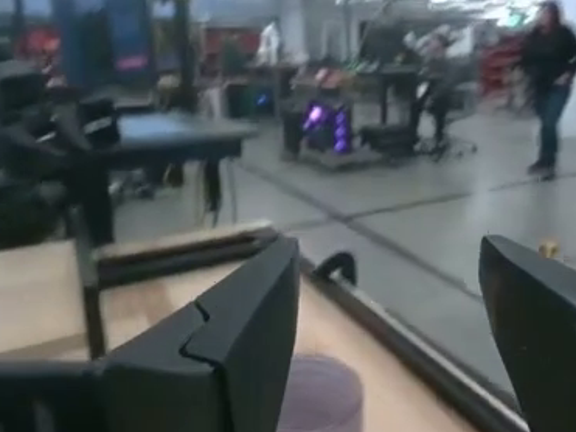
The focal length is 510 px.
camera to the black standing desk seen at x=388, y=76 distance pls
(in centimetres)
Roughly 518.0 centimetres

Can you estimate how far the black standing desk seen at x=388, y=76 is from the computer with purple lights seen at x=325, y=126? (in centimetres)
Roughly 86.7 centimetres

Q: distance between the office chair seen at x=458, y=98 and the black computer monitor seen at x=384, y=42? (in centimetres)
Roughly 107.2 centimetres

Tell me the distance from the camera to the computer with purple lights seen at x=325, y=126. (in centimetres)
Roughly 495.1 centimetres

